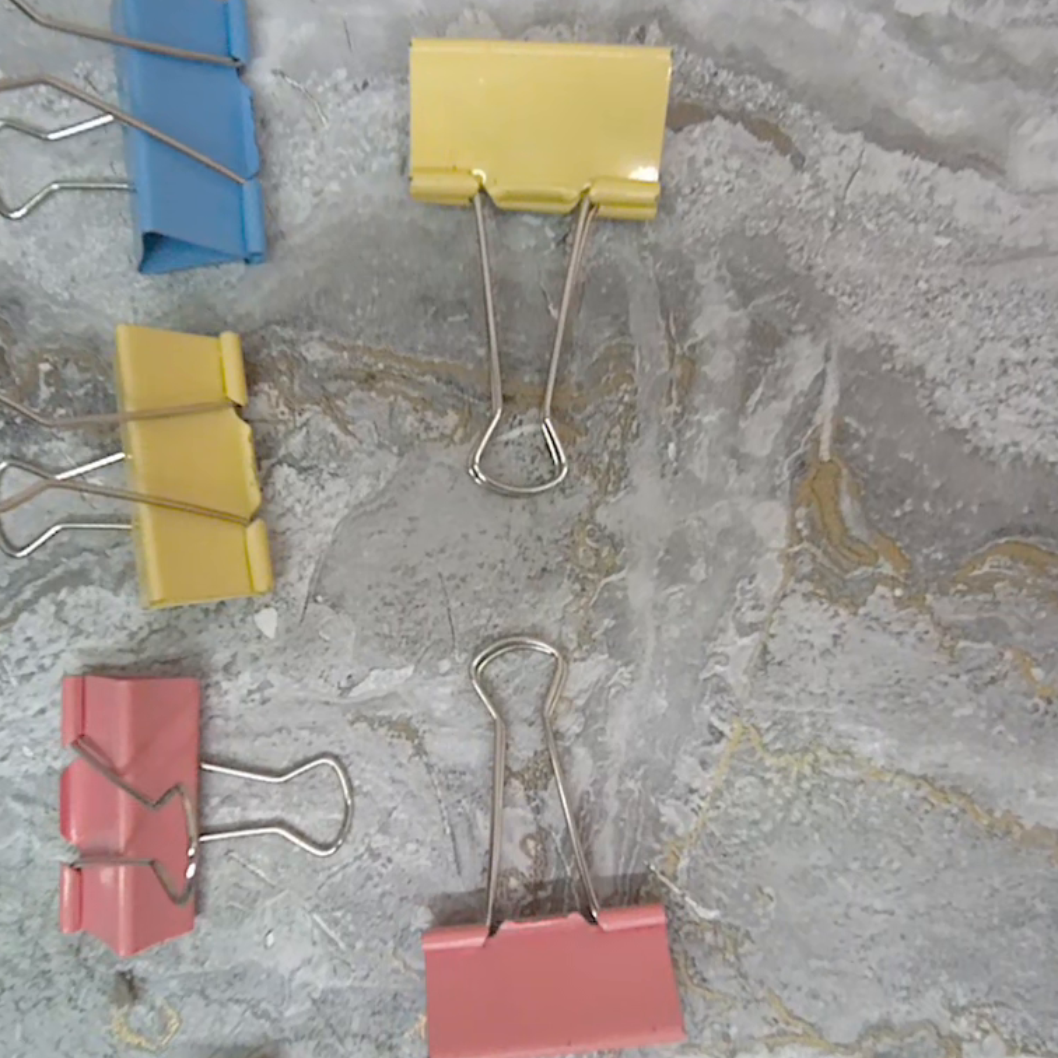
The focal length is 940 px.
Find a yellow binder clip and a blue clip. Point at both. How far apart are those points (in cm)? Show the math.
Yellow binder clip: at (193, 491), depth ≈ 18.9 cm
Blue clip: at (193, 212), depth ≈ 19.0 cm
Offset in the image plane ≈ 5.3 cm
Depth offset = 19.0 - 18.9 = 0.1 cm
Distance = √(offset in the image plane² + depth offset²) = √(5.3² + 0.1²) = 5.3 cm
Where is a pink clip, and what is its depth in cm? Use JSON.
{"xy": [547, 987], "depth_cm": 19.0}
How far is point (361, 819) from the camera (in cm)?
20.5
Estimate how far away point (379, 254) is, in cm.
20.2
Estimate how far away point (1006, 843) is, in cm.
20.0
